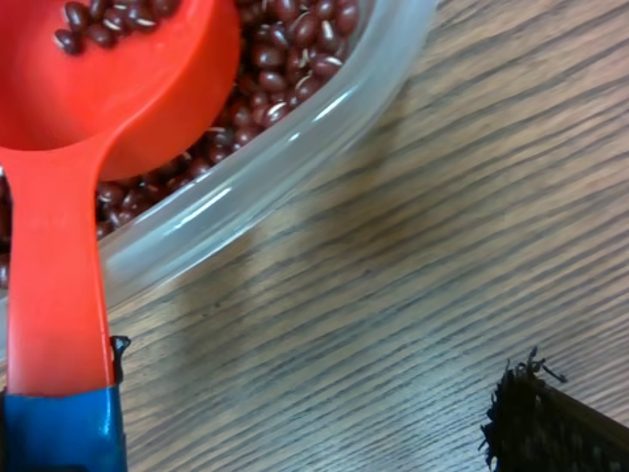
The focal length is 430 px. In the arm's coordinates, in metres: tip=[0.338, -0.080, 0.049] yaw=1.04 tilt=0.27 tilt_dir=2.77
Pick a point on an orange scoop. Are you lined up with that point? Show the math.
Orange scoop: pixel (80, 118)
Spot straight below the gripper: (299, 307)
Gap right in the image ≈ -0.056 m
Gap up in the image ≈ 0.061 m
Image right, in the arm's axes = (cos(yaw), sin(yaw)) = (cos(1.04), sin(1.04)) = (0.506, 0.862)
Image up, in the arm's axes = (-sin(yaw), cos(yaw)) = (-0.862, 0.506)
Move = gap right × image right + gap up × image up = -0.056 × (0.506, 0.862) + 0.061 × (-0.862, 0.506) = (-0.081, -0.017) m
New position = tip + move = (0.338, -0.080) + (-0.081, -0.017) = (0.257, -0.097) m
Length of the move = √((-0.081)² + (-0.017)²) = 0.083 m
Lined up (within 0.02 m)? 0.083 ≥ 0.02, so no
